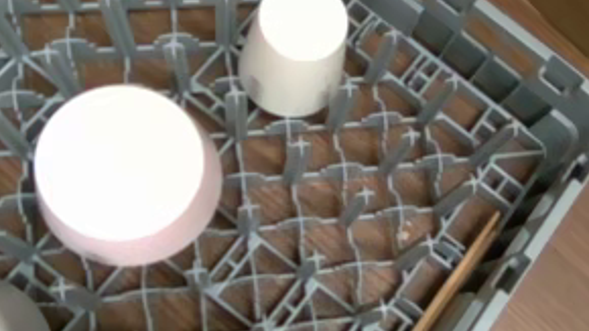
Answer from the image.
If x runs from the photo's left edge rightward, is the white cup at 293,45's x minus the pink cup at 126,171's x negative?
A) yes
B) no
B)
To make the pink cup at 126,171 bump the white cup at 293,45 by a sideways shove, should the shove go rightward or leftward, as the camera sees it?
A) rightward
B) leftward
A)
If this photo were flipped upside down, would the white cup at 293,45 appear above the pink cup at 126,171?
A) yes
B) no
B)
